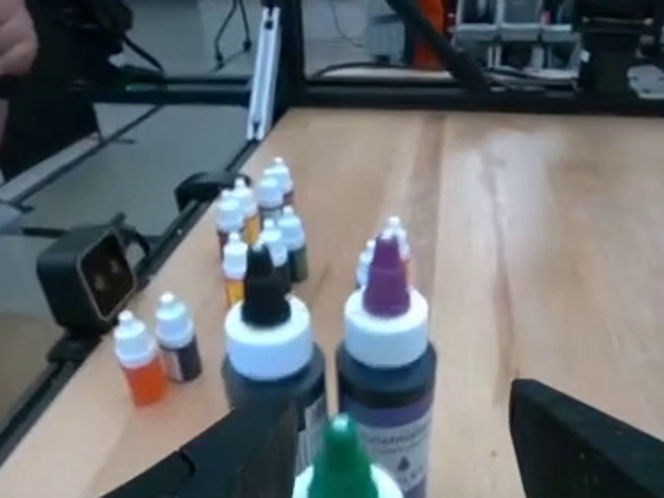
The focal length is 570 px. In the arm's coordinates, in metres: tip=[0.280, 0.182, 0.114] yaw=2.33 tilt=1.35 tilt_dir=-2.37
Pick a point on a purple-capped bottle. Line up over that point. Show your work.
Purple-capped bottle: pixel (385, 352)
Where the gripper would land: (407, 486)
Error right in the picture ≈ -0.003 m
Error up in the picture ≈ 0.058 m
Picture right, in the arm's axes = (cos(yaw), sin(yaw)) = (cos(2.33), sin(2.33)) = (-0.688, 0.725)
Picture up, in the arm's axes = (-sin(yaw), cos(yaw)) = (-0.725, -0.688)
Move = error right × picture right + error up × picture up = -0.003 × (-0.688, 0.725) + 0.058 × (-0.725, -0.688) = (-0.040, -0.042) m
Goal = tip + move = (0.280, 0.182) + (-0.040, -0.042) = (0.240, 0.140) m
Distance to move = √((-0.040)² + (-0.042)²) = 0.058 m
Lined up before the move (within 0.02 m)? 0.058 ≥ 0.02, so no
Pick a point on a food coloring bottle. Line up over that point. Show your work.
Food coloring bottle: pixel (274, 359)
Where the gripper would land: (407, 486)
Error right in the picture ≈ -0.036 m
Error up in the picture ≈ 0.055 m
Picture right, in the arm's axes = (cos(yaw), sin(yaw)) = (cos(2.33), sin(2.33)) = (-0.688, 0.725)
Picture up, in the arm's axes = (-sin(yaw), cos(yaw)) = (-0.725, -0.688)
Move = error right × picture right + error up × picture up = -0.036 × (-0.688, 0.725) + 0.055 × (-0.725, -0.688) = (-0.015, -0.064) m
Goal = tip + move = (0.280, 0.182) + (-0.015, -0.064) = (0.265, 0.118) m
Distance to move = √((-0.015)² + (-0.064)²) = 0.066 m
Lined up before the move (within 0.02 m)? 0.066 ≥ 0.02, so no
